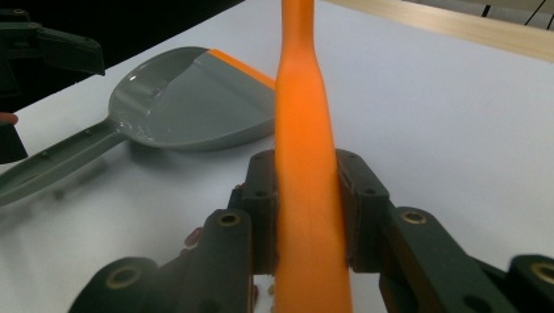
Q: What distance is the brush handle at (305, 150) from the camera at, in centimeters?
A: ~9.1 centimeters.
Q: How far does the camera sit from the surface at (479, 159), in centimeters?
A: ~20.5 centimeters.
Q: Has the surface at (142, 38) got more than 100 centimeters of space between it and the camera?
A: No.
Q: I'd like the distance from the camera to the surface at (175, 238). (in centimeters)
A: ~20.0 centimeters.
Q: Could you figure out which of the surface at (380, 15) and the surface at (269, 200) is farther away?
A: The surface at (380, 15).
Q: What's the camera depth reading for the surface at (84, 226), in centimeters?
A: ~21.8 centimeters.
